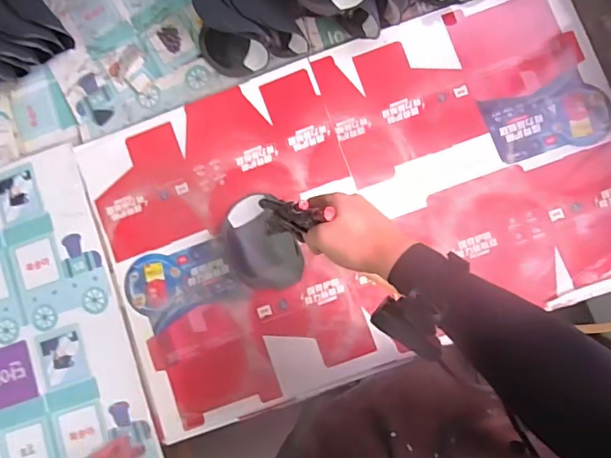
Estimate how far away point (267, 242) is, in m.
0.682
